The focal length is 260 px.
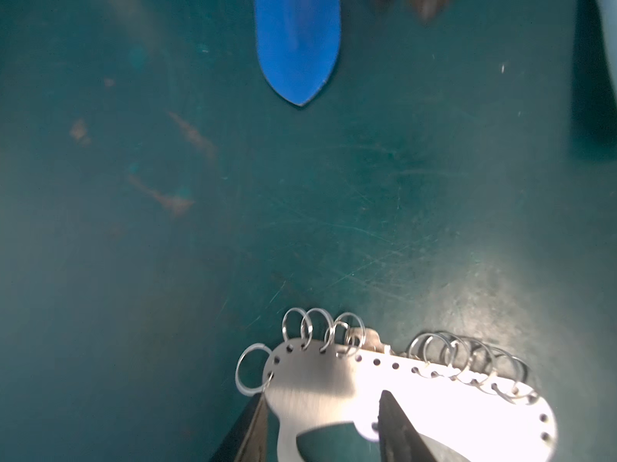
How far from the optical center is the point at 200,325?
0.529 ft

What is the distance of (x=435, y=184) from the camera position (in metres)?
0.154

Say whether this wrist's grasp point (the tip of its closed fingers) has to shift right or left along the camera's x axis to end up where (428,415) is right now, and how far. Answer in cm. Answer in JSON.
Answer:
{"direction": "right", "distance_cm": 6.0}

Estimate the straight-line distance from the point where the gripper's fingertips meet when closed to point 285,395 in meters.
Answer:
0.063

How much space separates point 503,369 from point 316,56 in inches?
8.27

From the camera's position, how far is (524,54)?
0.163 m

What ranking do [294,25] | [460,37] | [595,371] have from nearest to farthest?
[595,371] < [460,37] < [294,25]

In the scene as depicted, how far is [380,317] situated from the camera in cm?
14.3

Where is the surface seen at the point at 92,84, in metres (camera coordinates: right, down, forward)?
(-0.166, -0.104, 0.220)

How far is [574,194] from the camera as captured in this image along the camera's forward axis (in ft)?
0.456

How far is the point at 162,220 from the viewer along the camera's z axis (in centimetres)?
18.3

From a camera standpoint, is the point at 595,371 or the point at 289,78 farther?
the point at 289,78

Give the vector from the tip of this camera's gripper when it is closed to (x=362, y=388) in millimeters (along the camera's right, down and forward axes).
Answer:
(27, 22, 47)

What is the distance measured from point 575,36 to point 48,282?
1.220 ft

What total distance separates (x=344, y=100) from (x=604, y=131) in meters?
0.148

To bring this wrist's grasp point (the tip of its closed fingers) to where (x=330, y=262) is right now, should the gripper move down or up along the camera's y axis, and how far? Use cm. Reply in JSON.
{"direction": "up", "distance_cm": 4.1}

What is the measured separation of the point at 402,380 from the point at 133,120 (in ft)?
0.806

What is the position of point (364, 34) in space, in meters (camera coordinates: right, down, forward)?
(0.039, -0.122, 0.187)

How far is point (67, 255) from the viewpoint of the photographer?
0.627 ft

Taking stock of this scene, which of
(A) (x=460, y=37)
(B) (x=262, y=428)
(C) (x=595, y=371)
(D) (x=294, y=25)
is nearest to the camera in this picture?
(B) (x=262, y=428)

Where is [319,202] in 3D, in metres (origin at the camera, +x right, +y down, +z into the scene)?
(0.007, -0.015, 0.165)

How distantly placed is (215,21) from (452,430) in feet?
0.962

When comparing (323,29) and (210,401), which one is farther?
(323,29)

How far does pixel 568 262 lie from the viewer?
132 millimetres

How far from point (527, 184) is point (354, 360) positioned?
0.444 feet

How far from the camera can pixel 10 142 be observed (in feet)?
0.733

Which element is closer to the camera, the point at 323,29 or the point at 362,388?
the point at 362,388
